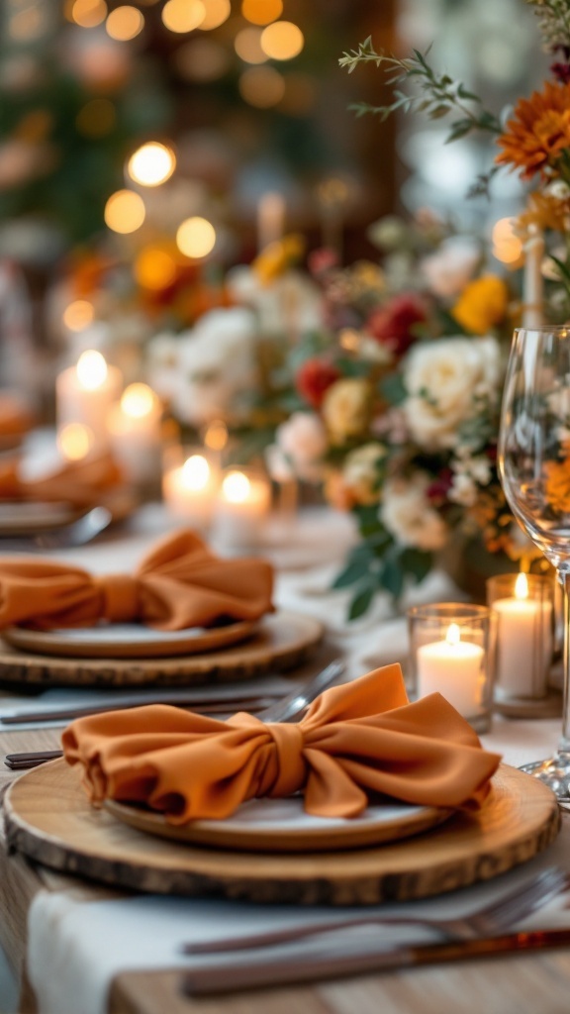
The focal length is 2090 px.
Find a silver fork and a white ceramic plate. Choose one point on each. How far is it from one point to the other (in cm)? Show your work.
Silver fork: at (448, 928), depth ~ 109.3 cm
White ceramic plate: at (287, 827), depth ~ 113.6 cm
Gap in the image plane ~ 9.6 cm
Depth gap = 113.6 - 109.3 = 4.3 cm
Straight-line distance = sqrt(gap in the image plane**2 + depth gap**2) = sqrt(9.6**2 + 4.3**2) = 10.5 cm
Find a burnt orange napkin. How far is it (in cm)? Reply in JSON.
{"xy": [288, 754], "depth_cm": 118.4}
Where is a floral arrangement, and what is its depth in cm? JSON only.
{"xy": [405, 403], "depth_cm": 185.6}
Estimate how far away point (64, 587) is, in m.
1.595
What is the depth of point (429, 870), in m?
1.119
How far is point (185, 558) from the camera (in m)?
1.679
